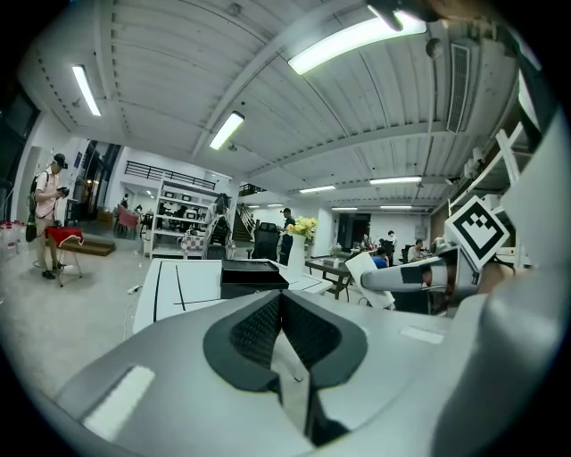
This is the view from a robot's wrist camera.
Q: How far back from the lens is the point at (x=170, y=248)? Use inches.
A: 116.5 inches
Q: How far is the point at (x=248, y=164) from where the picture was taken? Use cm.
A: 388.0 centimeters
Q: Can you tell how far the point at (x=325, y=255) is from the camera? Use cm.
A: 557.7 centimeters
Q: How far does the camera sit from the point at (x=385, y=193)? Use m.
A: 4.158 meters
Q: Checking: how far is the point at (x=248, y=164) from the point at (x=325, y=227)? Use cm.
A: 376.6 centimeters
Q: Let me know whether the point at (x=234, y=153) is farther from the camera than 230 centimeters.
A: Yes
